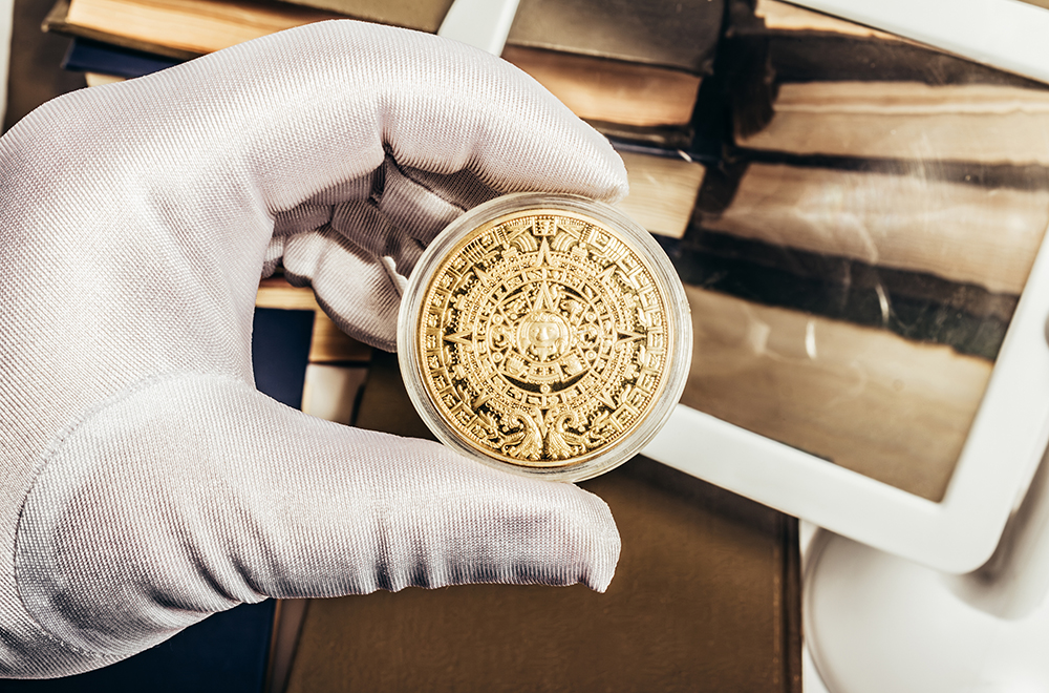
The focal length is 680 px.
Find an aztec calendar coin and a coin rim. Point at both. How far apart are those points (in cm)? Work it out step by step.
Aztec calendar coin: pixel (544, 335), depth ≈ 10.1 cm
Coin rim: pixel (589, 216), depth ≈ 10.6 cm
Offset across the image ≈ 2.0 cm
Depth offset = 10.6 - 10.1 = 0.5 cm
Straight-line distance = sqrt(offset across the image^2 + depth offset^2) = sqrt(2.0^2 + 0.5^2) = 2.1 cm
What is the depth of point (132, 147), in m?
0.090
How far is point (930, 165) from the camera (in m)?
0.113
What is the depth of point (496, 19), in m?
0.116
